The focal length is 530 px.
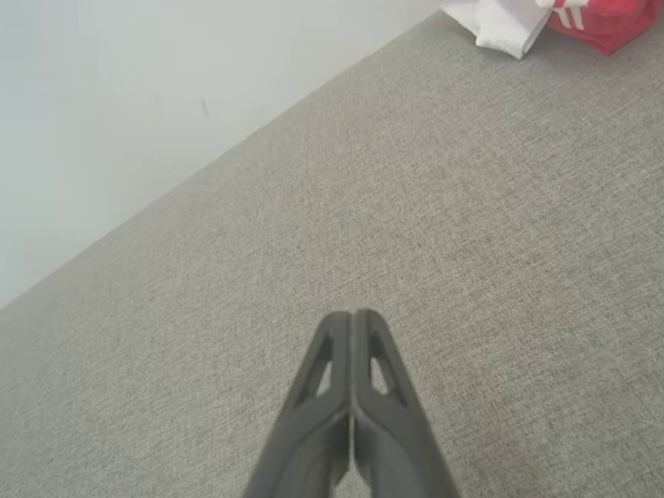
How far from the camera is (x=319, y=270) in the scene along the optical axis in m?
0.24

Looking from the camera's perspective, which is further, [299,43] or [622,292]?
[299,43]

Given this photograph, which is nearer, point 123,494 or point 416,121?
point 123,494

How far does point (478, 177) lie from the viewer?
0.746 ft

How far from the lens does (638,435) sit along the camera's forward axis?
12.9cm

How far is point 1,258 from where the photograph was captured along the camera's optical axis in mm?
679

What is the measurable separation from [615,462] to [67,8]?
0.60 metres

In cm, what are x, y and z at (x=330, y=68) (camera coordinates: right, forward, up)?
(0.0, 59.4, 19.1)

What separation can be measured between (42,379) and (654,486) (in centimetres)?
32.6

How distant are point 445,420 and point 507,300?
0.05 meters

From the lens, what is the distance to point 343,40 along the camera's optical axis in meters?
0.58

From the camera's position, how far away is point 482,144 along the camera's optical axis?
0.24 metres

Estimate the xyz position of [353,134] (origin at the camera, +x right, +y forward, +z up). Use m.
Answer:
(0.013, 0.320, 0.067)

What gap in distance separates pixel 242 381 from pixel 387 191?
110 millimetres

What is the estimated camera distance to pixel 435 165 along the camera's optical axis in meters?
0.25

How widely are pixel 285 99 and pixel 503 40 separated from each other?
0.36 meters

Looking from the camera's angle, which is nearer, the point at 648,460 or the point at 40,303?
the point at 648,460

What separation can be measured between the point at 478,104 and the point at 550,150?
0.06 m

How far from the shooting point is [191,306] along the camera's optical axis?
0.28 metres

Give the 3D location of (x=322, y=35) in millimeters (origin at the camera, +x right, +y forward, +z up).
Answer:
(-9, 577, 219)

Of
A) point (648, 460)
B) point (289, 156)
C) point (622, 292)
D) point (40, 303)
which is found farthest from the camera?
point (40, 303)

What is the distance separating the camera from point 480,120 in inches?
10.12

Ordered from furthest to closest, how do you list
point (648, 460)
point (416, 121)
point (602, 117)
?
1. point (416, 121)
2. point (602, 117)
3. point (648, 460)
